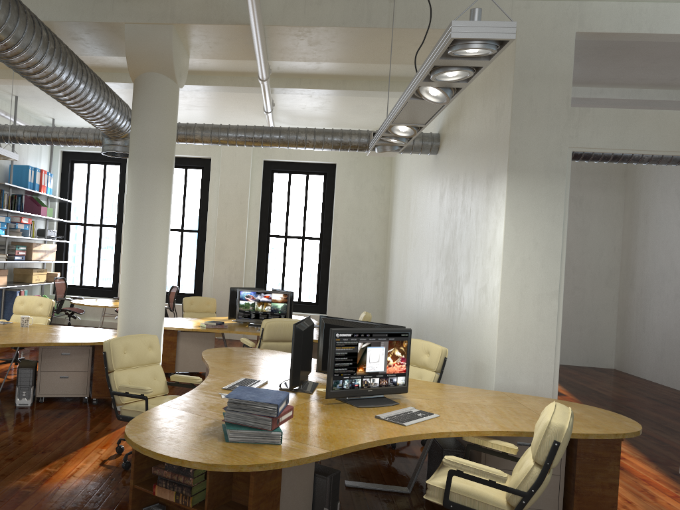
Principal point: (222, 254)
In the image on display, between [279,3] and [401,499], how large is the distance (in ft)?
15.5

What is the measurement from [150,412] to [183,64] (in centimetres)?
443

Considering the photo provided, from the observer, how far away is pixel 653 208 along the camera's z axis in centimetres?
1107

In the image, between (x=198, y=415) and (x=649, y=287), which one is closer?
(x=198, y=415)

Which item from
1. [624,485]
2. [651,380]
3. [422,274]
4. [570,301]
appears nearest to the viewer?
[624,485]

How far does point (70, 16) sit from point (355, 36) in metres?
3.01

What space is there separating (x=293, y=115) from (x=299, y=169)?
234 cm

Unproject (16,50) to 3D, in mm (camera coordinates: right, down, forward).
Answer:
(-1732, -1722, 4950)

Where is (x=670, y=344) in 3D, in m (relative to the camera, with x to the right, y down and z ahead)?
(7.87, 1.57, 10.34)

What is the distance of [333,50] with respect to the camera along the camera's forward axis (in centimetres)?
657

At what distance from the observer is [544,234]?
223 inches

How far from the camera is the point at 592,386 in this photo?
32.5ft

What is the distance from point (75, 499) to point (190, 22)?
4.62m

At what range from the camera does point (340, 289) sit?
41.6 ft

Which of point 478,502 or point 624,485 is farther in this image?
point 624,485

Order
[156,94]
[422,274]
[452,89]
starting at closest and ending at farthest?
[452,89] < [156,94] < [422,274]

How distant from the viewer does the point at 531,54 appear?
18.7 feet

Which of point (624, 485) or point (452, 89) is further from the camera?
point (624, 485)

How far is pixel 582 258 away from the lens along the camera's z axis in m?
12.1

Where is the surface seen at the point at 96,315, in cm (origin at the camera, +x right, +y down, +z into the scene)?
(-284, 136, 1329)

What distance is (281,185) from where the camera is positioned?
66.9 ft

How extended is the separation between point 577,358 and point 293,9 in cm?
1013

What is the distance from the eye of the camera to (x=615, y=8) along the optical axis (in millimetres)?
5624
